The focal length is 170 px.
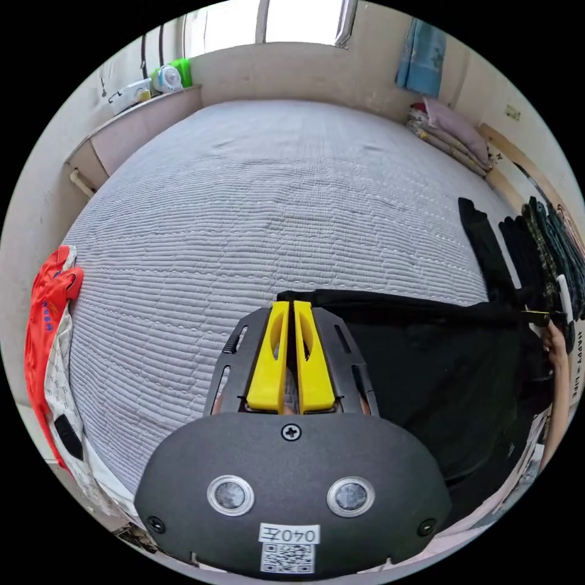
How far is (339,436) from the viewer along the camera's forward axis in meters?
0.044

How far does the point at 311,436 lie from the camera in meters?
0.044

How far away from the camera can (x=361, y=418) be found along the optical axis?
48mm

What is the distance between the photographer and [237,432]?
0.144 feet

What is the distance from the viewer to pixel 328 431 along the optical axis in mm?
45

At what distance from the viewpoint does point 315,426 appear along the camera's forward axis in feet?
0.154
